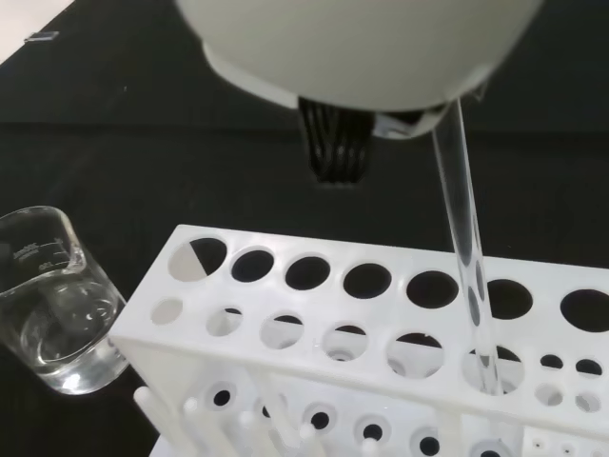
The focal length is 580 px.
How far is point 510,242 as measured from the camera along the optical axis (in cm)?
36.8

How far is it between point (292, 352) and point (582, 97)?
339 millimetres

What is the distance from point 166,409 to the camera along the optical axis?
278 mm

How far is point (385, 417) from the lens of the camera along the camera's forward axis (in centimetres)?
30.2

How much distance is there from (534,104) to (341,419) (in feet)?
0.969

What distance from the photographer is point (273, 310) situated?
0.256 m

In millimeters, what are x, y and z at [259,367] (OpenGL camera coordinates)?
(-20, -58, -243)

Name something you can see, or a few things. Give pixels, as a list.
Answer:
- clear glass rod (463, 237)
- small glass beaker (52, 300)
- white test tube rack (363, 333)

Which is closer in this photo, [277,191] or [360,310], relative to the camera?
[360,310]

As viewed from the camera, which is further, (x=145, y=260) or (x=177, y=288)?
(x=145, y=260)

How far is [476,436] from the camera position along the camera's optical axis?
28.2 centimetres

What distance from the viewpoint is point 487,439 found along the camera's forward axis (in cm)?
28.0

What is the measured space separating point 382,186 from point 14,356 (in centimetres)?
27.9

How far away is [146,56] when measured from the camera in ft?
2.175

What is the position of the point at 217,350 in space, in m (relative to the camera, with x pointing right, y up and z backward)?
(-0.038, -0.052, -0.247)

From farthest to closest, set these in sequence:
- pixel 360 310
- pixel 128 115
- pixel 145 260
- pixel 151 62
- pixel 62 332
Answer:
pixel 151 62, pixel 128 115, pixel 145 260, pixel 62 332, pixel 360 310

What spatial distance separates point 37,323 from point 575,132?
1.235 ft

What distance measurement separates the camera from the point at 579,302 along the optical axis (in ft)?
1.074
